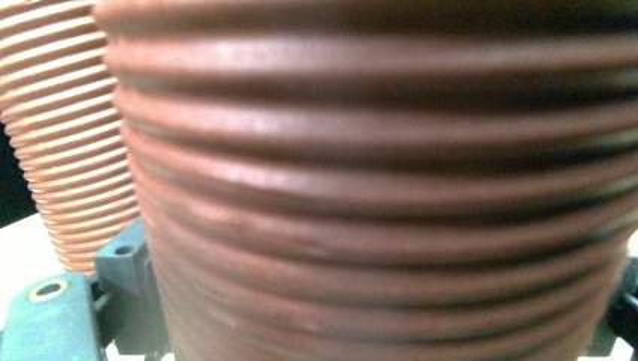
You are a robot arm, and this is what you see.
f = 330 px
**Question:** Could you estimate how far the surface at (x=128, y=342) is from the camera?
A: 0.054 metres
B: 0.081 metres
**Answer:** B

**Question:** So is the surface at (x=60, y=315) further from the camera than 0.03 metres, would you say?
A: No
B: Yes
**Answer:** B

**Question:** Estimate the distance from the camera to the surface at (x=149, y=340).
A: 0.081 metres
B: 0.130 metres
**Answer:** A

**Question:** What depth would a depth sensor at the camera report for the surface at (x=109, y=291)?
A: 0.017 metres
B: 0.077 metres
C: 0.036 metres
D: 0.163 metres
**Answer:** B

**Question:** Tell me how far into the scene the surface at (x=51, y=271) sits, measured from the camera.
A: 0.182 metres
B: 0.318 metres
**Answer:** B

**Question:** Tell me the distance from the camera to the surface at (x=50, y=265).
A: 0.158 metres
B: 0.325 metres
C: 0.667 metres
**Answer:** B

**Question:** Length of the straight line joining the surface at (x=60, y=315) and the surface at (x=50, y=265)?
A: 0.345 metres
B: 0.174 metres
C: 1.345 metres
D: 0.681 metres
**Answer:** A

